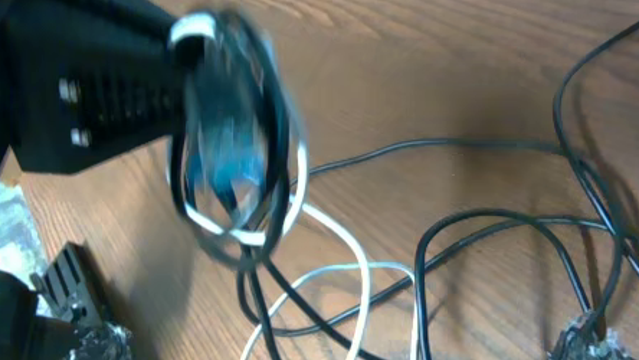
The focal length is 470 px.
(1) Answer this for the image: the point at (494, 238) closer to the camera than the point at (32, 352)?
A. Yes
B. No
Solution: A.
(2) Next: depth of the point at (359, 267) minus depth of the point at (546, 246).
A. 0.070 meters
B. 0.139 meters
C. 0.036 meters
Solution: A.
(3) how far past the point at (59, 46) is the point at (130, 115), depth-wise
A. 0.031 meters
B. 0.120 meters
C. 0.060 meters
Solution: A.
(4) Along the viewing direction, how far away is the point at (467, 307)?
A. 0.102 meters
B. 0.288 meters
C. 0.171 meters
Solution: B.
